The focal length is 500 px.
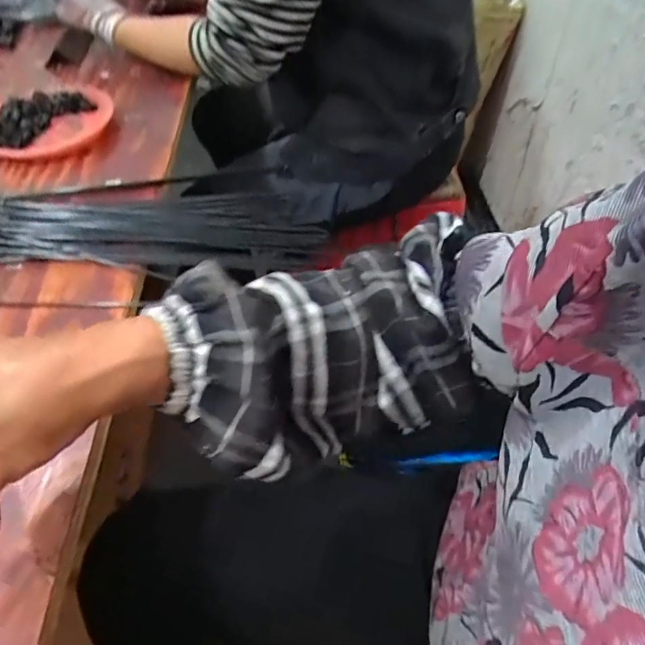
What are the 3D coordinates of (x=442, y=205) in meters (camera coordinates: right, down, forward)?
(0.239, -0.233, 1.008)

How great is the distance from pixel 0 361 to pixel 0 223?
32.2 centimetres

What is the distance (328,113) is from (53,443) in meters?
0.73

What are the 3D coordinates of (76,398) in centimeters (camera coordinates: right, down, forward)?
(-10.5, 3.3, 21.6)

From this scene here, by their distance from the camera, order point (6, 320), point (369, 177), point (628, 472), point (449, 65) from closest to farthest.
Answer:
point (628, 472), point (6, 320), point (449, 65), point (369, 177)

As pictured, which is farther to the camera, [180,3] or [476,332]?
[180,3]

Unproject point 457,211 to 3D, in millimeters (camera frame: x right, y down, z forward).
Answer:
(279, -229, 1045)

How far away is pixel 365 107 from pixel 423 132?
0.350 feet

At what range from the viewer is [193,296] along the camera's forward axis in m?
0.25

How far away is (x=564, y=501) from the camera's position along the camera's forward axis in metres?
0.23

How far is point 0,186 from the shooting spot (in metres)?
0.55

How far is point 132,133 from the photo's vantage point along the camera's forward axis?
62.5 cm

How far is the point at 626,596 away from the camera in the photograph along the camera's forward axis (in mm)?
175

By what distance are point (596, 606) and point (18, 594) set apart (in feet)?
0.95

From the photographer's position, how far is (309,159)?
870 mm

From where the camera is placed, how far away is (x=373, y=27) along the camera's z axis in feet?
2.33

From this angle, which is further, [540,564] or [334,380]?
[334,380]

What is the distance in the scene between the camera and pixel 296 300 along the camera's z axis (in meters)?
0.27

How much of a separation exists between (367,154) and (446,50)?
0.19 m

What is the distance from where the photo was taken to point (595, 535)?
0.674 ft

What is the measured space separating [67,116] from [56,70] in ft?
0.66

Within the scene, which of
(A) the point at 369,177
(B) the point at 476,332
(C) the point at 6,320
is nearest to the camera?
(B) the point at 476,332

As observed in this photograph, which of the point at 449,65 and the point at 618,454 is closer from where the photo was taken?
the point at 618,454
